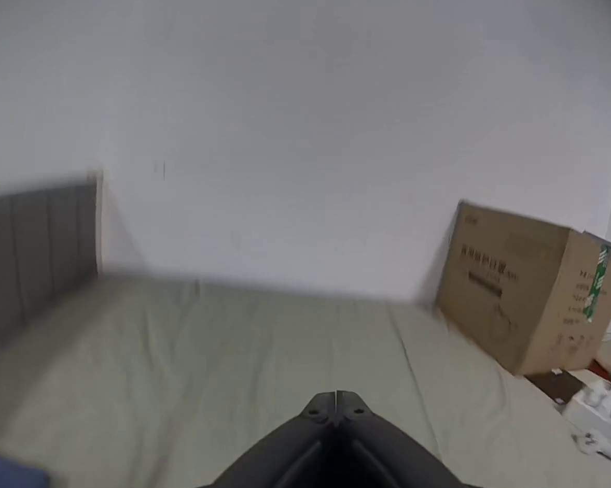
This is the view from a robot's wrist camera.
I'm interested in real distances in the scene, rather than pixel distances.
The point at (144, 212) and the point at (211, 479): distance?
40.5 in

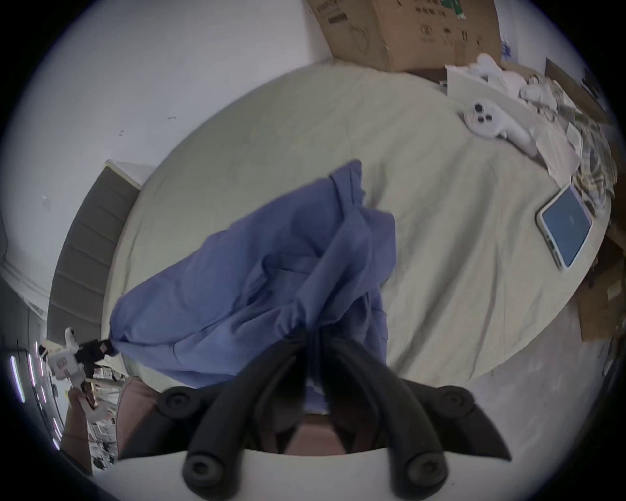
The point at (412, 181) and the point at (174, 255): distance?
15.2 in

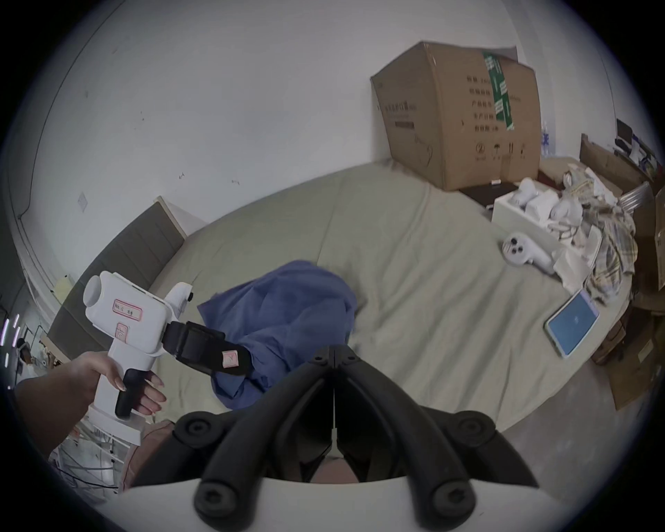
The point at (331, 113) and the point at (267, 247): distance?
32.5 in

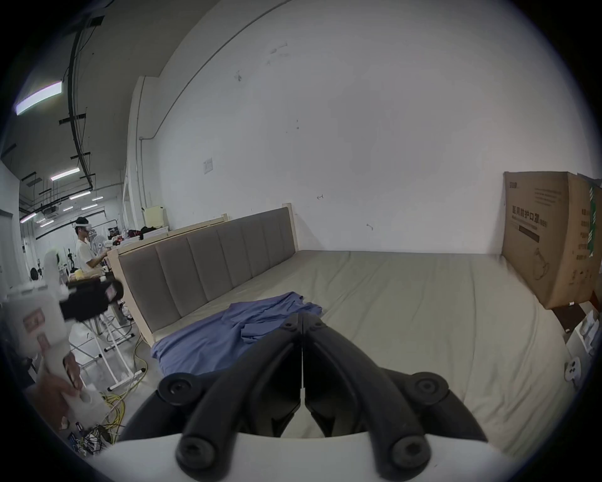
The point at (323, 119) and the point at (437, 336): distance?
52.3 in

